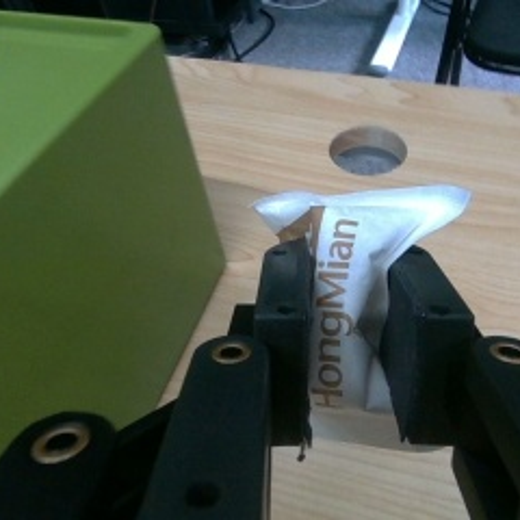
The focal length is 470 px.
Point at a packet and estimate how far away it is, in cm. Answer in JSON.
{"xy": [356, 284], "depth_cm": 9.2}
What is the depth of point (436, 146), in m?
0.30
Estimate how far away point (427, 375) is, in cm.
7.7
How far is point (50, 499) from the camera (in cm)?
5.0
